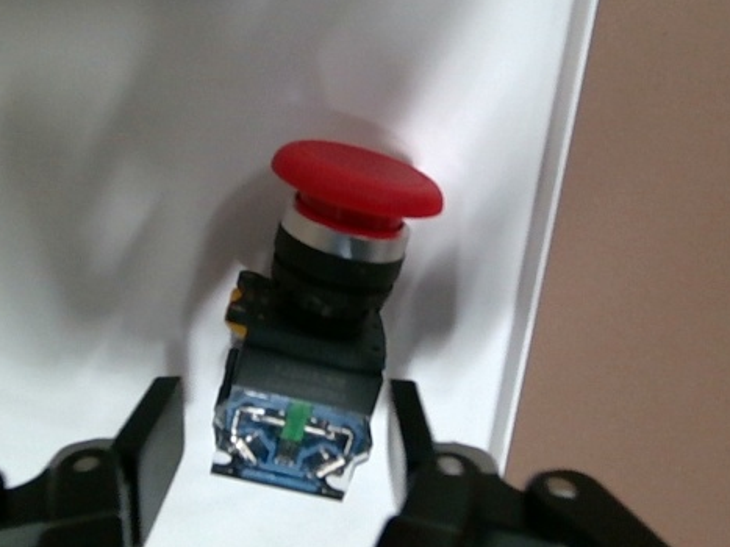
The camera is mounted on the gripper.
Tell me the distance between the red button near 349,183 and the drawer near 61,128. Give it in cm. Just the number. 8.6
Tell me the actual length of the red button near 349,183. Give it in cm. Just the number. 4.5
